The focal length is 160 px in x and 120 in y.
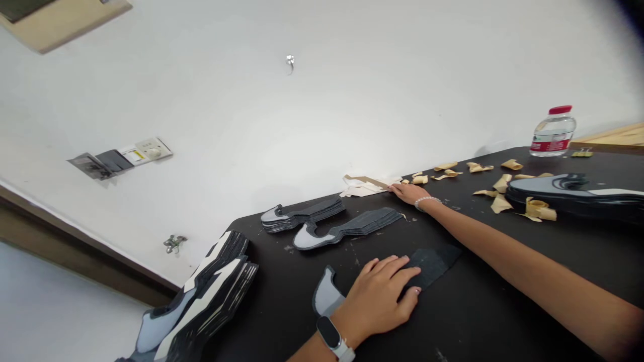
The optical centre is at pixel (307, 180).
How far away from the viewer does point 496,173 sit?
510 millimetres

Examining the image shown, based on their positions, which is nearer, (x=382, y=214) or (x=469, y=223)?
(x=469, y=223)

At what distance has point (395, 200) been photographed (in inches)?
20.89

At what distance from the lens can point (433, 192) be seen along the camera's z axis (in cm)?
51.5

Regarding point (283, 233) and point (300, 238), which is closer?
point (300, 238)

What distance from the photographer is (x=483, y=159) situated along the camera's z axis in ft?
2.02

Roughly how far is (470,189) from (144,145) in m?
1.08

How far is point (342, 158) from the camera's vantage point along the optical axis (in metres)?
0.63

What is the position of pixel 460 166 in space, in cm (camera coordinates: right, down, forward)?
(57.5, -7.2, 60.1)

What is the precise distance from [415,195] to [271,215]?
47.1 cm

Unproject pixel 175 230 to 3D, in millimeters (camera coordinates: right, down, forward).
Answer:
(-716, 359, 879)

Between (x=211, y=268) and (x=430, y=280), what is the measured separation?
1.509 ft

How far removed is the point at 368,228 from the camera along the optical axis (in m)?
0.42

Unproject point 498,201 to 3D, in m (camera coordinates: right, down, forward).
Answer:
(0.451, 0.065, 0.376)

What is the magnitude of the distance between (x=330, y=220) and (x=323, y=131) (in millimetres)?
433

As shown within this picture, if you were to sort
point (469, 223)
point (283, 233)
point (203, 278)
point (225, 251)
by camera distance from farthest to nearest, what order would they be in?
point (283, 233), point (225, 251), point (203, 278), point (469, 223)

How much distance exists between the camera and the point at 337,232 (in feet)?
1.39

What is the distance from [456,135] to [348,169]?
43.7cm

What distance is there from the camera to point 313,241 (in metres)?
0.42

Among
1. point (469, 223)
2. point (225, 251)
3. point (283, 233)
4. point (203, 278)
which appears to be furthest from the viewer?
point (283, 233)

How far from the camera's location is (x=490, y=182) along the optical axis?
0.48 m

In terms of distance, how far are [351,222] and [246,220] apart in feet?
1.56

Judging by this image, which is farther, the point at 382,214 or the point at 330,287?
the point at 382,214
